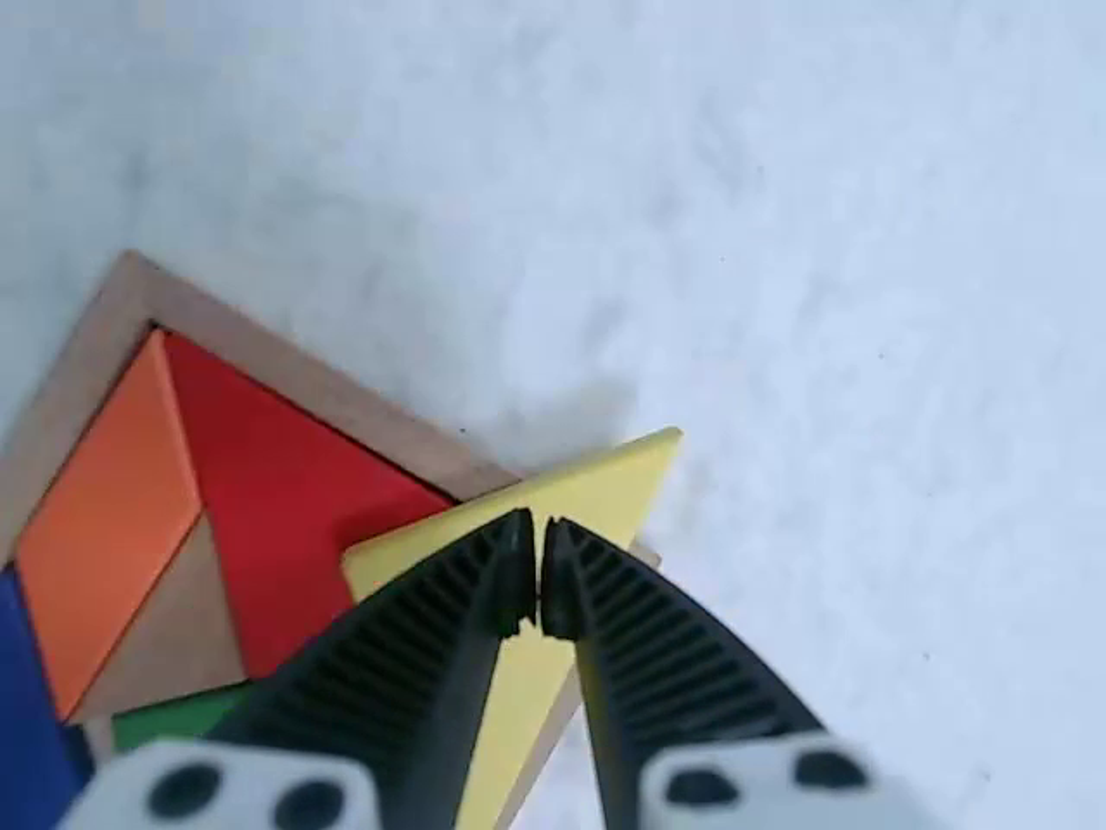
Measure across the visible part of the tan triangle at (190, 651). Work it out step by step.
Physical span: about 2.3 cm
Edge pixels: (135, 615), (238, 682)
Apparent span = sqrt((238 - 135)^2 + (682 - 615)^2) = 123 px
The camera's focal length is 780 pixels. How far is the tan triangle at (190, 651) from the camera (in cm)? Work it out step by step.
Depth = focal length * physical span / apparent span = 780 * 2.3 / 123 = 14.6 cm
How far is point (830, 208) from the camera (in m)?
0.170
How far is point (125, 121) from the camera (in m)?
0.146
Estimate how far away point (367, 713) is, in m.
0.085
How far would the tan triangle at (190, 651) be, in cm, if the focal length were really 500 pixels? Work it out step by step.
Depth = focal length * physical span / apparent span = 500 * 2.3 / 123 = 9.3 cm
